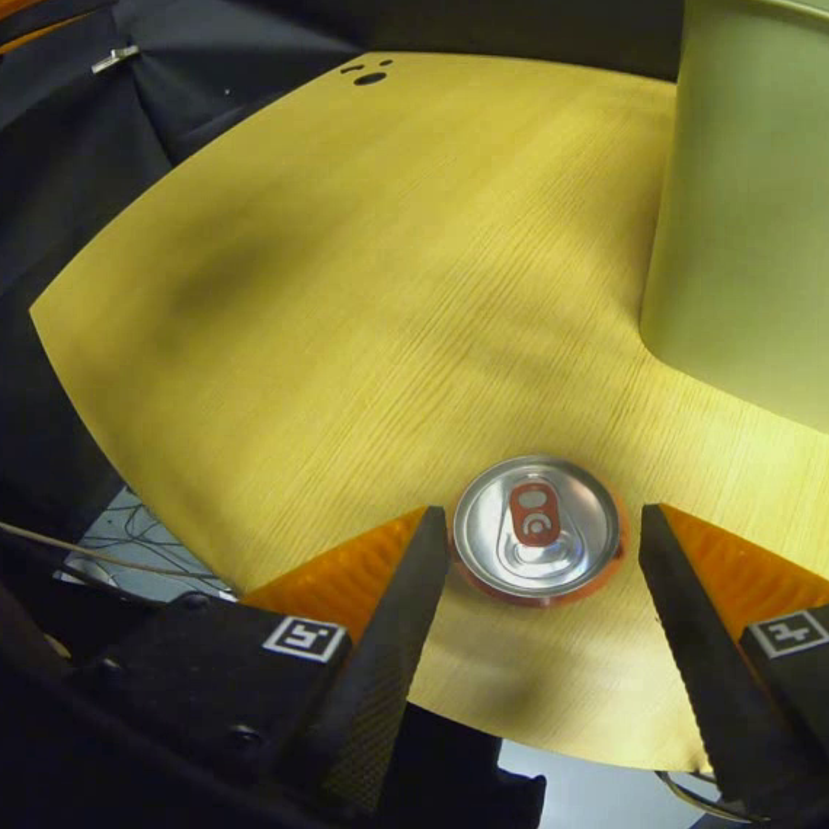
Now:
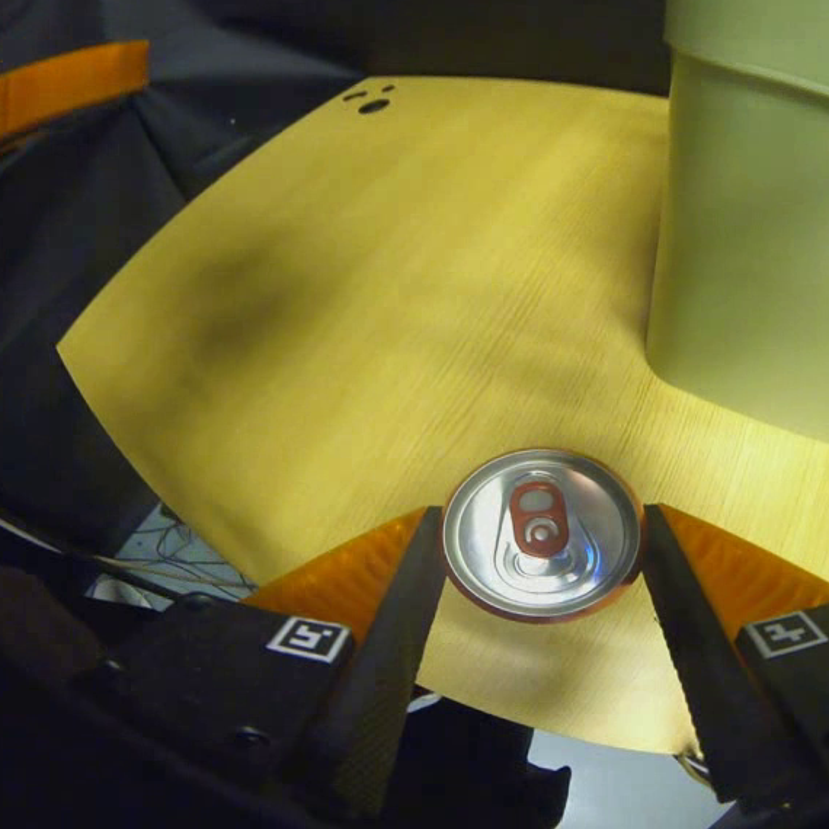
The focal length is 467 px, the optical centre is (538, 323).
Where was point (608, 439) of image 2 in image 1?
[599, 426]
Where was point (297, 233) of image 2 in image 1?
[280, 197]
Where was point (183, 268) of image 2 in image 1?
[163, 231]
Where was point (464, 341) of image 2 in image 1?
[444, 309]
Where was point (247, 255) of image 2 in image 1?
[227, 218]
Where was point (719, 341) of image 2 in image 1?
[723, 313]
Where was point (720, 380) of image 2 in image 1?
[720, 360]
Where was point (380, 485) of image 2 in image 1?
[342, 460]
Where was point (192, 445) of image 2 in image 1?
[152, 409]
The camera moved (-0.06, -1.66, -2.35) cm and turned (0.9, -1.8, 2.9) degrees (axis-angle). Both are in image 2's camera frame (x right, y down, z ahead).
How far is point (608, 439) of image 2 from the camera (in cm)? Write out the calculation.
In image 1: (599, 426)
Lens distortion: too large to triangulate
Depth: about 26.5 cm
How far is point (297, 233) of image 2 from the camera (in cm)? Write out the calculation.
In image 1: (280, 197)
Lens distortion: too large to triangulate
Depth: about 43.2 cm
